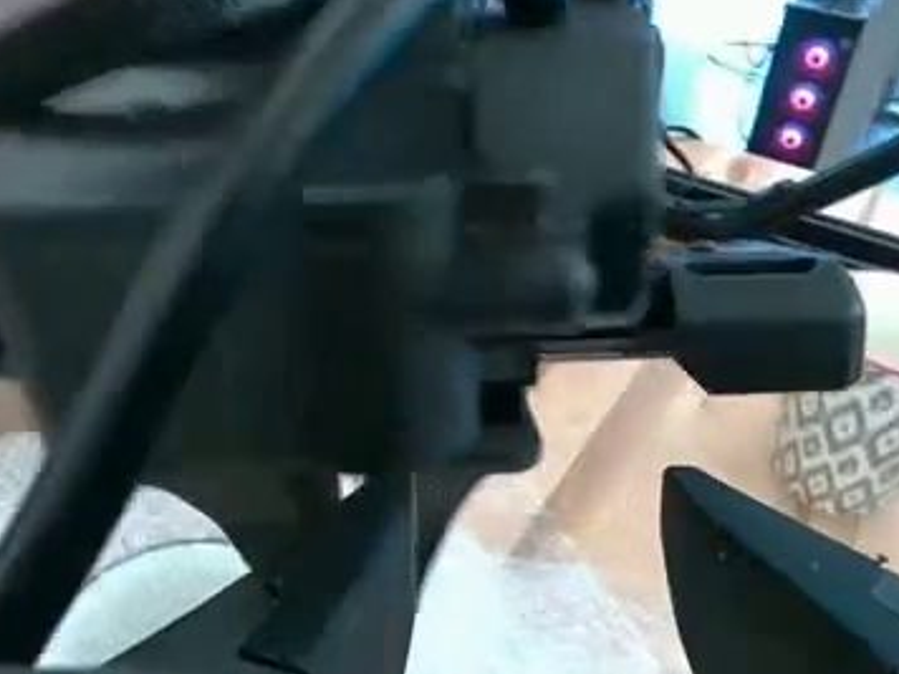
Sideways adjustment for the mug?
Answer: right by 6.8in
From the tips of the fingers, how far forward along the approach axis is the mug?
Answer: 9.8in
